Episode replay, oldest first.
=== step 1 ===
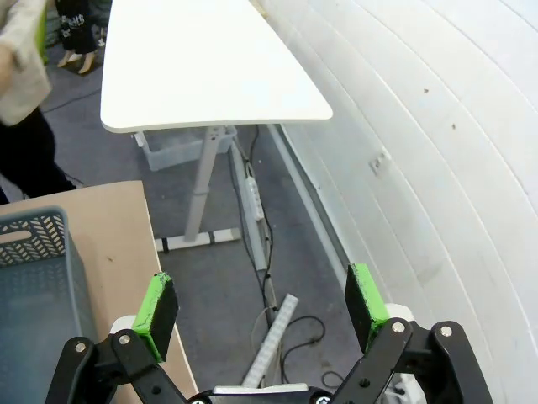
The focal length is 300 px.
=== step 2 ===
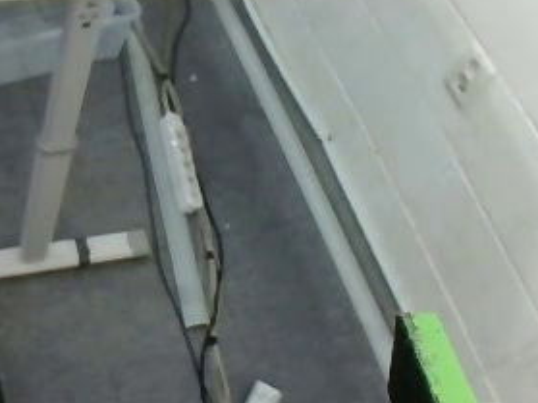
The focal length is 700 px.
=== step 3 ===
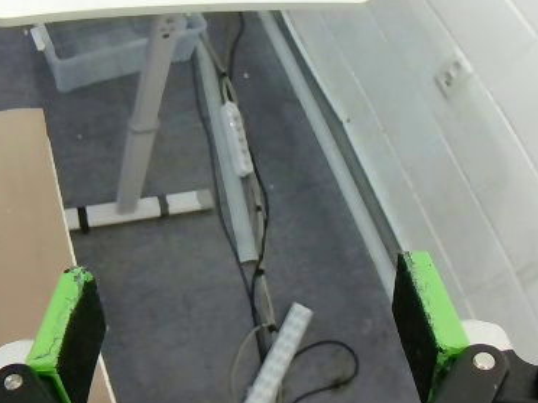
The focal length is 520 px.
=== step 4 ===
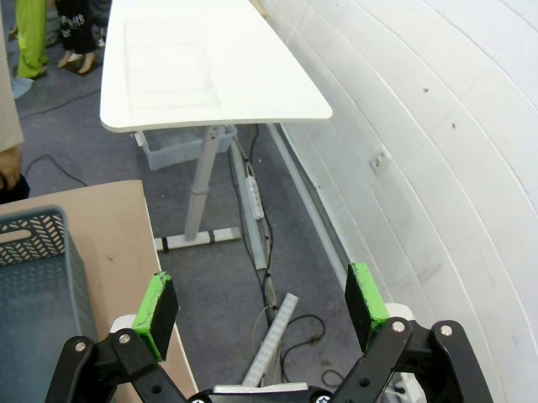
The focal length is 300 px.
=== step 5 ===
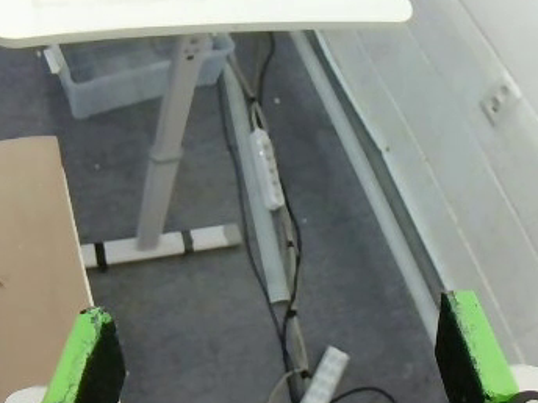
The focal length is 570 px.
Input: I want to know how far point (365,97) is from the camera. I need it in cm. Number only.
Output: 182.8
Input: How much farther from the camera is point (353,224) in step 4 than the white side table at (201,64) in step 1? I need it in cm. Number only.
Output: 79.3
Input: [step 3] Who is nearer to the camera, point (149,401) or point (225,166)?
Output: point (149,401)
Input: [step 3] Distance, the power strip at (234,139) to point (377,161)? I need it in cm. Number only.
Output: 46.3
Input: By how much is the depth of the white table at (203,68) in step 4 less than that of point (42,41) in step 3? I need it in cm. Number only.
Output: 71.8
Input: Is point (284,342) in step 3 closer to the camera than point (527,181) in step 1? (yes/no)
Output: No
